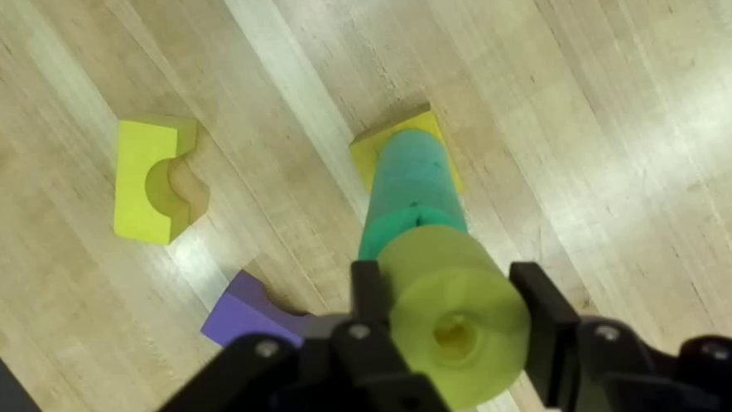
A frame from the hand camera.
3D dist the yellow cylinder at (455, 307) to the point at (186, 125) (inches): 11.0
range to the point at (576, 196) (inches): 15.3
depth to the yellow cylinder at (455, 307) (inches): 5.7
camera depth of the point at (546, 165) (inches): 15.2
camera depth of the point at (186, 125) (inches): 15.0
